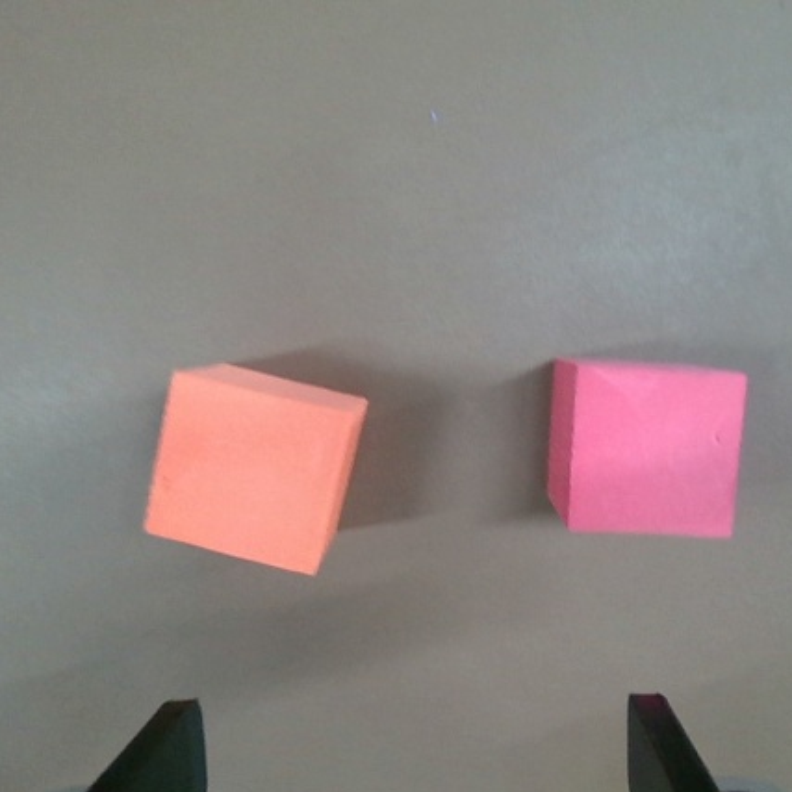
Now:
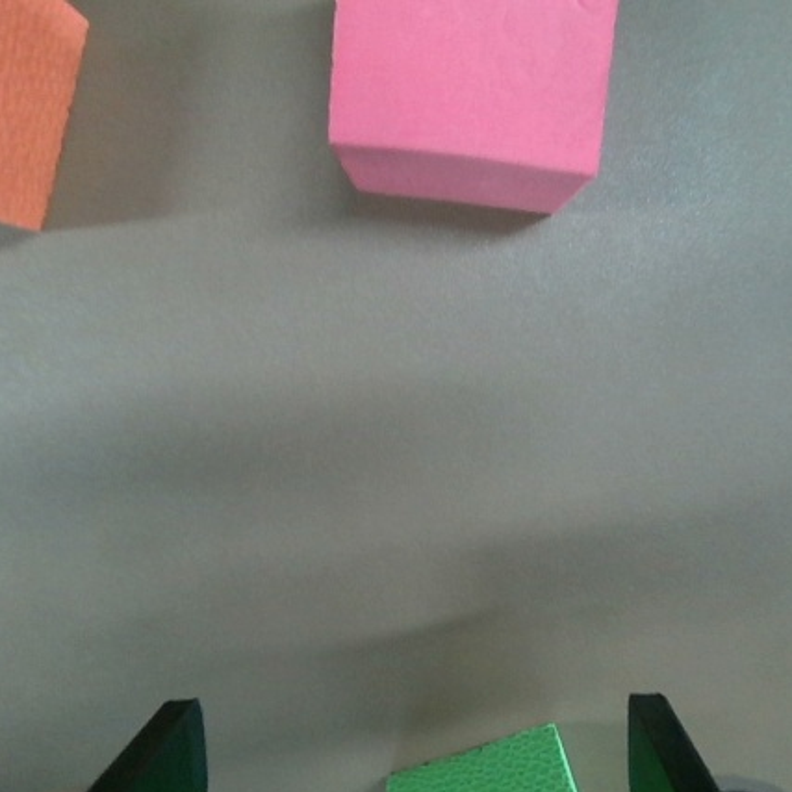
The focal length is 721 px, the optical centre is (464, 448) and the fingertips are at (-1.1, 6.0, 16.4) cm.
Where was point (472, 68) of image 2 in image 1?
[653, 483]
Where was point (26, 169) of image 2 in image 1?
[340, 507]
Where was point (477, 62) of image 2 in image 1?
[656, 479]
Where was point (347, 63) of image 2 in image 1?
[579, 486]
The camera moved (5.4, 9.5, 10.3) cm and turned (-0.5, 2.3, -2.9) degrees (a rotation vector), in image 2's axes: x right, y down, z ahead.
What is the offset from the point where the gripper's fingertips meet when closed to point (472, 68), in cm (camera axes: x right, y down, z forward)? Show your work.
Same point in image 1: (653, 483)
Lens distortion: small
With the camera's turn undone = (653, 483) rotated by (0.5, -2.3, 2.9) degrees = (620, 485)
Shift in y = 485 - 68 = 417 px
Pixels from centre = 485 - 448 = 37 px
Depth = (focal length * move down - pixels from centre * move ahead) / shift = (721 * 9.5 - 37 * 10.3) / 417 = (6849.5 - 381.1) / 417 = 6468.4 / 417 = 15.5 cm
Right of the camera = (x - centre x) * depth / focal length = (472 - 464) * 15.5 / 721 = 0.2 cm
Down from the camera = (y - centre y) * depth / focal length = (68 - 448) * 15.5 / 721 = -8.2 cm
Offset = (right, down, depth) - fingertips = (0.2, -8.2, 15.5) - (-1.1, 6.0, 16.4) = (1.3, -14.2, -0.9) cm
Is that point where the fingertips would close? no
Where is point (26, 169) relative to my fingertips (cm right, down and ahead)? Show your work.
Same point in image 1: (340, 507)
Lens distortion: small
With the camera's turn undone = (340, 507) rotated by (0.5, -2.3, 2.9) degrees = (307, 494)
Shift in y = 494 - 169 = 325 px
Pixels from centre = 494 - 448 = 46 px
Depth = (focal length * move down - pixels from centre * move ahead) / shift = (721 * 9.5 - 46 * 10.3) / 325 = (6849.5 - 473.8) / 325 = 6375.7 / 325 = 19.6 cm
Right of the camera ≈ -12.1 cm
Down from the camera ≈ -7.7 cm
Offset = (right, down, depth) - fingertips = (-12.1, -7.7, 19.6) - (-1.1, 6.0, 16.4) = (-11.0, -13.7, 3.2) cm
Is that point where the fingertips would close? no
